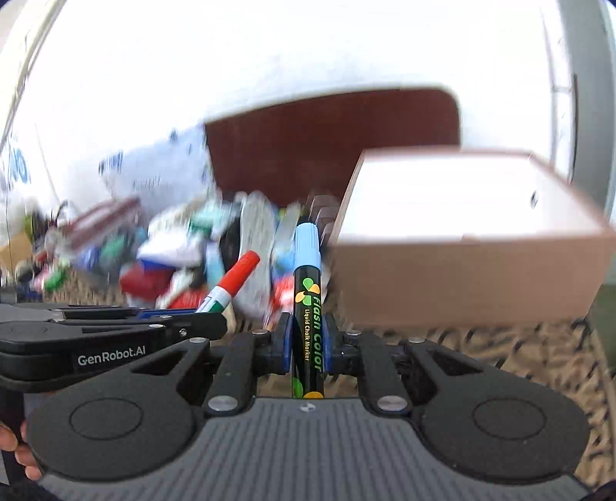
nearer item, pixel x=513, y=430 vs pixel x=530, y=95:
pixel x=513, y=430
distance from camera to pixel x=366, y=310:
283 millimeters
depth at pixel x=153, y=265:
409 millimeters
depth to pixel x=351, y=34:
391 millimeters
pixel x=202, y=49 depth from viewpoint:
465 millimeters
